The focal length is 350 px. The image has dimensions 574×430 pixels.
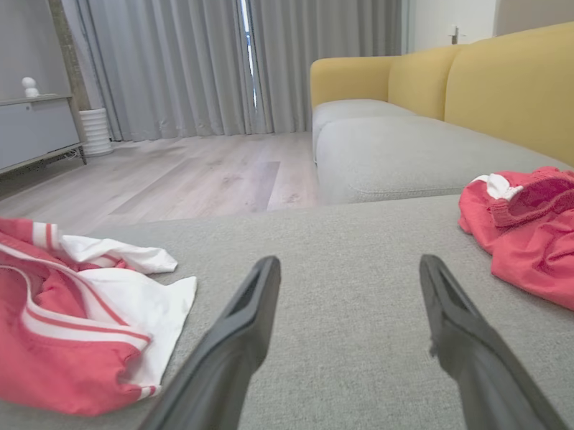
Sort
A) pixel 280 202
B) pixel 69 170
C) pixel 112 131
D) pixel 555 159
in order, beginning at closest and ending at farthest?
pixel 555 159 < pixel 280 202 < pixel 69 170 < pixel 112 131

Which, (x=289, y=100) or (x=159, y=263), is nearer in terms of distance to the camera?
(x=159, y=263)

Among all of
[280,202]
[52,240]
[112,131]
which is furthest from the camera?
[112,131]

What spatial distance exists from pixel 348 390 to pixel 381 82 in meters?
2.878

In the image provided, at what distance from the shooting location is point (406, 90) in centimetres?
220.2

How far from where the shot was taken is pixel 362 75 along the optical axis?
2.756m

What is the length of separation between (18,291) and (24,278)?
1.4 cm

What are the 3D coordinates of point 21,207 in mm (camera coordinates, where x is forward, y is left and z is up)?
(2025, 1355, 36)

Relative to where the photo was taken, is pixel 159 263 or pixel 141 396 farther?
pixel 159 263

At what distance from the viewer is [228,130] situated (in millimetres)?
3879

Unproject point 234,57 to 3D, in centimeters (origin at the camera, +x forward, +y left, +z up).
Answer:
(364.8, 49.1, 154.0)

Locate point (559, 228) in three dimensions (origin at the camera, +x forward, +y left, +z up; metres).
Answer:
(0.265, -0.233, -0.010)

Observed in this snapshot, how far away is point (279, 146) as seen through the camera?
3.085 meters

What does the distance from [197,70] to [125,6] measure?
0.803 metres

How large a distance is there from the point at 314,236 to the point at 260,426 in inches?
8.83

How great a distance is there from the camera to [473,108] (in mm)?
1321

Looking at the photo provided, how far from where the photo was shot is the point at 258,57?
3638 millimetres

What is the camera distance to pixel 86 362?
0.223 m

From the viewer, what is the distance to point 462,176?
68.4 centimetres

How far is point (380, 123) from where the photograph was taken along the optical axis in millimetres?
1334

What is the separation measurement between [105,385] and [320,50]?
149.48 inches

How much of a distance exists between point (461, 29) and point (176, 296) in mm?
2441

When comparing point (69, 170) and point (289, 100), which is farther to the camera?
point (289, 100)
